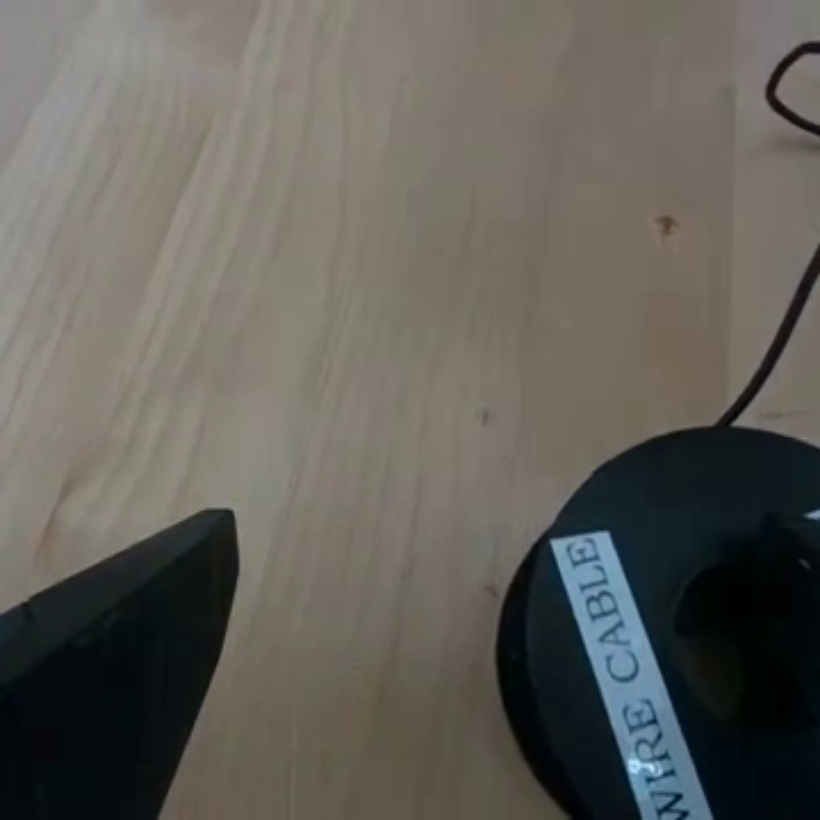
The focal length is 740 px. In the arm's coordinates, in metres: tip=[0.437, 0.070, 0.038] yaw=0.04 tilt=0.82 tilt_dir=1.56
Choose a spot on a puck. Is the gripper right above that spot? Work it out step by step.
Puck: at (716, 627)
Where the gripper would land: (479, 594)
Gap right in the image ≈ 0.032 m
Gap up in the image ≈ -0.011 m
Image right, in the arm's axes = (cos(yaw), sin(yaw)) = (cos(0.04), sin(0.04)) = (0.999, 0.040)
Image up, in the arm's axes = (-sin(yaw), cos(yaw)) = (-0.040, 0.999)
Move = gap right · image right + gap up · image up = 0.032 · (0.999, 0.040) + (-0.011) · (-0.040, 0.999) = (0.032, -0.010) m
New position = tip + move = (0.437, 0.070) + (0.032, -0.010) = (0.469, 0.060) m
Distance to move = √(0.032² + (-0.010)²) = 0.034 m
Lined up (within 0.02 m)? 0.034 ≥ 0.02, so no
